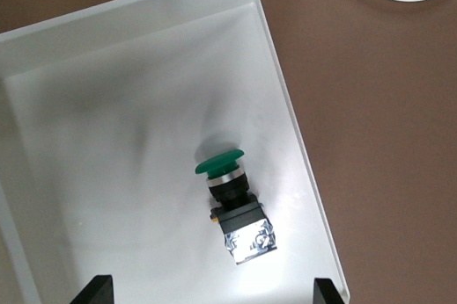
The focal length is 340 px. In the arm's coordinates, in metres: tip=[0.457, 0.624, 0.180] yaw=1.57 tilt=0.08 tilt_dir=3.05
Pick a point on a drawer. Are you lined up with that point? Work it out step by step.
Drawer: pixel (88, 126)
Going straight down, the gripper lands at: (222, 240)
Offset right in the image ≈ -0.106 m
Offset up in the image ≈ 0.086 m
Image right, in the arm's axes = (cos(yaw), sin(yaw)) = (cos(1.57), sin(1.57)) = (0.001, 1.000)
Image up, in the arm's axes = (-sin(yaw), cos(yaw)) = (-1.000, 0.001)
Move = offset right × image right + offset up × image up = -0.106 × (0.001, 1.000) + 0.086 × (-1.000, 0.001) = (-0.086, -0.106) m
Goal = tip + move = (0.457, 0.624) + (-0.086, -0.106) = (0.371, 0.518) m
Distance to move = √((-0.086)² + (-0.106)²) = 0.136 m
Lined up (within 0.02 m)? 0.136 ≥ 0.02, so no
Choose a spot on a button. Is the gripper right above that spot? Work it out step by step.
Button: pixel (232, 200)
Going straight down, the gripper lands at: (222, 240)
Offset right in the image ≈ 0.008 m
Offset up in the image ≈ 0.029 m
Image right, in the arm's axes = (cos(yaw), sin(yaw)) = (cos(1.57), sin(1.57)) = (0.001, 1.000)
Image up, in the arm's axes = (-sin(yaw), cos(yaw)) = (-1.000, 0.001)
Move = offset right × image right + offset up × image up = 0.008 × (0.001, 1.000) + 0.029 × (-1.000, 0.001) = (-0.029, 0.008) m
Goal = tip + move = (0.457, 0.624) + (-0.029, 0.008) = (0.428, 0.632) m
Distance to move = √((-0.029)² + 0.008²) = 0.030 m
Lined up (within 0.02 m)? 0.030 ≥ 0.02, so no
